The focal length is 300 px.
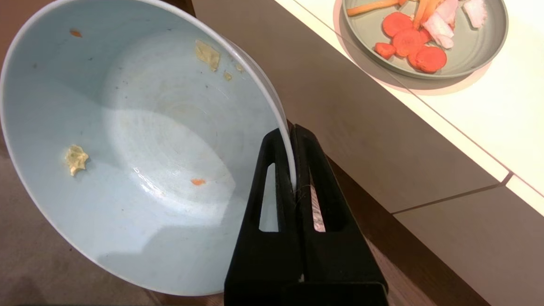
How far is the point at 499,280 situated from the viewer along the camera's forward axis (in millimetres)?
484

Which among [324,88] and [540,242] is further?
[324,88]

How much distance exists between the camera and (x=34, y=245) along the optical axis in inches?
26.21

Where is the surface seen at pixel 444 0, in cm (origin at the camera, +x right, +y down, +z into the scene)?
(21.7, -19.2, 38.0)

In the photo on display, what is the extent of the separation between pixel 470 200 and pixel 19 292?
87.3 cm

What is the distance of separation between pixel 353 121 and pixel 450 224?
8.65 inches

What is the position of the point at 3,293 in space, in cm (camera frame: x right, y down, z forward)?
(-57.9, 30.2, 63.6)

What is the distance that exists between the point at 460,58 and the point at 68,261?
0.820m

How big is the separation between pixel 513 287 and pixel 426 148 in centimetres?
28.7

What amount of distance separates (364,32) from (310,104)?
0.588 feet

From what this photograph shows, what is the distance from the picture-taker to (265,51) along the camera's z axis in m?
0.519

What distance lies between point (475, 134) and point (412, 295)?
0.478 metres

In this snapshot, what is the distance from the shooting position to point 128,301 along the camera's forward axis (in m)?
0.643

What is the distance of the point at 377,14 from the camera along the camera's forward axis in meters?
0.381

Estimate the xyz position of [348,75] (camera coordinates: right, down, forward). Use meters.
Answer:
(0.099, -0.100, 0.392)

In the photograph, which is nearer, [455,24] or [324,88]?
[455,24]

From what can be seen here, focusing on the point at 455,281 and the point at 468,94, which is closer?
the point at 468,94

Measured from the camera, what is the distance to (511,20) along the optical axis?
394mm

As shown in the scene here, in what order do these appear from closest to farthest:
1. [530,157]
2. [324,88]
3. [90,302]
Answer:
[530,157], [324,88], [90,302]

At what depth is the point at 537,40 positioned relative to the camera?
1.259ft

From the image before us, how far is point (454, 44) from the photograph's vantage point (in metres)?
0.369

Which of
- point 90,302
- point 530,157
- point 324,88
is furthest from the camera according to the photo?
point 90,302

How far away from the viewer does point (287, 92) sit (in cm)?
57.4
